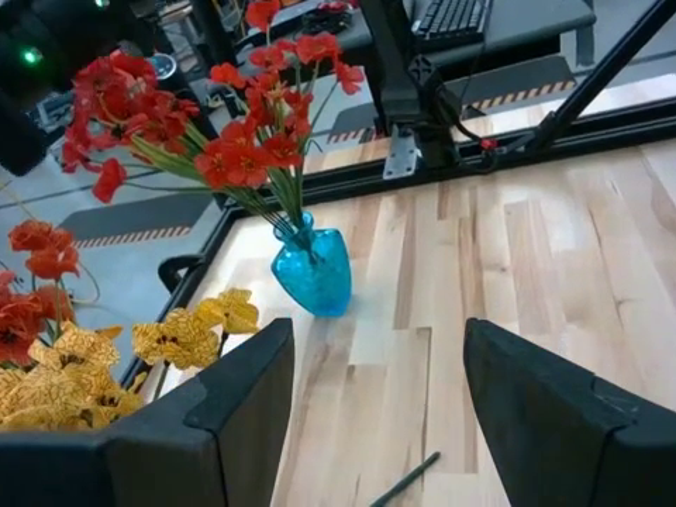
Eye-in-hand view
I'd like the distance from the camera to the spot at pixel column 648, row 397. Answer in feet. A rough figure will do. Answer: Approximately 1ft
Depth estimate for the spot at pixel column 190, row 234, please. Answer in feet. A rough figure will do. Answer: Approximately 9ft
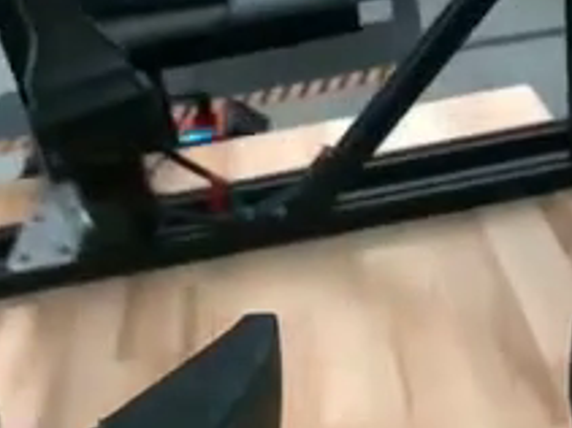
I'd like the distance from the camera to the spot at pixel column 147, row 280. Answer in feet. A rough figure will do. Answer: Approximately 2ft
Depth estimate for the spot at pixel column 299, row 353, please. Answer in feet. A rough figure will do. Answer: Approximately 2ft
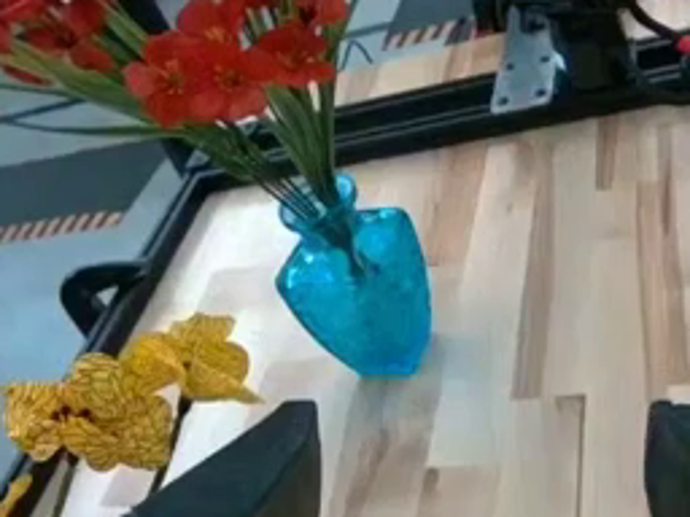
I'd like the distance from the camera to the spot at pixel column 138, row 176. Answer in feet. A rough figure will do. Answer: Approximately 10ft
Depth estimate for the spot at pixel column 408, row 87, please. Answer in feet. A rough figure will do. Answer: Approximately 3ft
